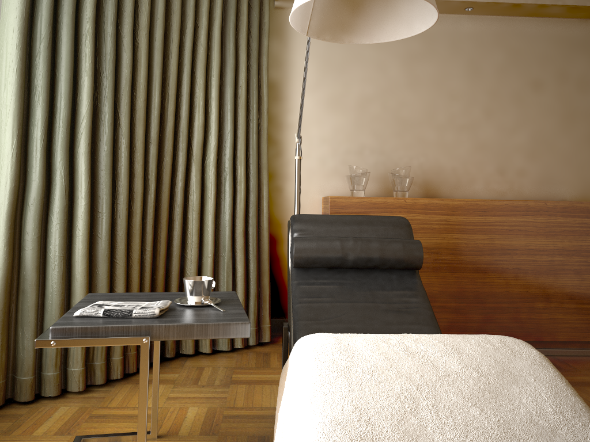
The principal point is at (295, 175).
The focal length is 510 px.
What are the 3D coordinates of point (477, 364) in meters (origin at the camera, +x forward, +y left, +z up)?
(1.16, -0.42, -0.43)

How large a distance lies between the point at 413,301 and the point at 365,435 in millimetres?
1173

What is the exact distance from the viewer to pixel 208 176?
2857 millimetres

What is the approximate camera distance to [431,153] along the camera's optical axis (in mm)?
3420

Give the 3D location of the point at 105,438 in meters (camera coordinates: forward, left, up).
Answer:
(1.78, 0.66, -0.92)

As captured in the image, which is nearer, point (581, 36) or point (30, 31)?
point (30, 31)

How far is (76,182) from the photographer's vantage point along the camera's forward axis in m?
2.26

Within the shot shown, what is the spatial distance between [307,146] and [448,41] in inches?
47.5

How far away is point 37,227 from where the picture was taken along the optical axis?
213 cm

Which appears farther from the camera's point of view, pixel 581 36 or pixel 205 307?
pixel 581 36

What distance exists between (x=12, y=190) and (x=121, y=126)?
22.3 inches

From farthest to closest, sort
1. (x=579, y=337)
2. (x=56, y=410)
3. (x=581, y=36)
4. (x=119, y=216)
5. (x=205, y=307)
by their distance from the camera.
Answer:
(x=581, y=36)
(x=579, y=337)
(x=119, y=216)
(x=56, y=410)
(x=205, y=307)

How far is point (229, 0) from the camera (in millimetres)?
2987

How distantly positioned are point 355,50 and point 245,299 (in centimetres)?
178

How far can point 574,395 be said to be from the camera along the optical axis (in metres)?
1.07

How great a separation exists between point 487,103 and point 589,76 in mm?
743

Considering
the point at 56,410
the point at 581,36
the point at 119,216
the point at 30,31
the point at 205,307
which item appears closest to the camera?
the point at 205,307

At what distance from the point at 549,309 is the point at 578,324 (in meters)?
0.19

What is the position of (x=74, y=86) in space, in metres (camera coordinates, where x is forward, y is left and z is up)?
(2.32, 1.01, 0.41)

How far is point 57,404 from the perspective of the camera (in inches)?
82.5

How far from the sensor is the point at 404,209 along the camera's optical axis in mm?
2947

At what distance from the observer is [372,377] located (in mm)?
1097
